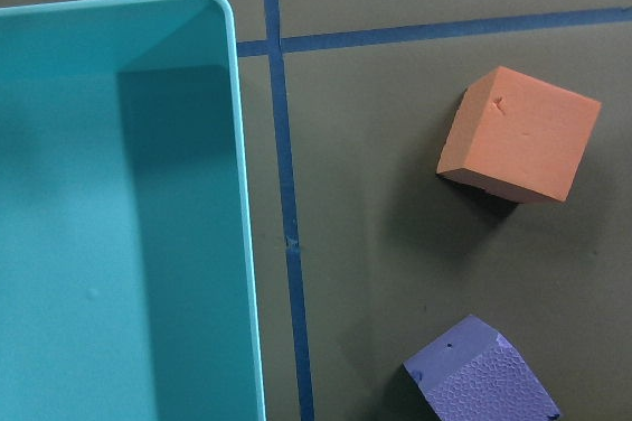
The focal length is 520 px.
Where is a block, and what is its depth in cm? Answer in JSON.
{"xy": [521, 129], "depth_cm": 29.8}
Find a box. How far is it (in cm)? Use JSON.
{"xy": [88, 370], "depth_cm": 37.0}
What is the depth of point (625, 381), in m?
0.366
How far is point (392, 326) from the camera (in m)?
0.366
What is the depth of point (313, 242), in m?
0.362
